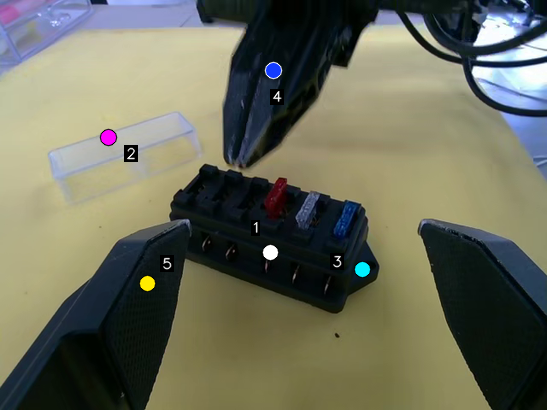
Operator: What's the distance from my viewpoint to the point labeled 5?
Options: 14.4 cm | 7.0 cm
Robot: 7.0 cm
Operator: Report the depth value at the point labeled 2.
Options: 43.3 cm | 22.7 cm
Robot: 22.7 cm
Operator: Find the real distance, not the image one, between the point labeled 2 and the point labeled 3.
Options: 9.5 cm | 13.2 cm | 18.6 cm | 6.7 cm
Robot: 18.6 cm
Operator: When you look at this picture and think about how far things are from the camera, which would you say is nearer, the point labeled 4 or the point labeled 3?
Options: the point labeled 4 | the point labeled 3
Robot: the point labeled 4
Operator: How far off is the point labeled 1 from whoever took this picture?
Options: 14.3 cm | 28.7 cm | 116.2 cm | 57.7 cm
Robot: 14.3 cm
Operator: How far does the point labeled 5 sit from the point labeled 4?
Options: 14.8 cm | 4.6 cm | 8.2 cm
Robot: 8.2 cm
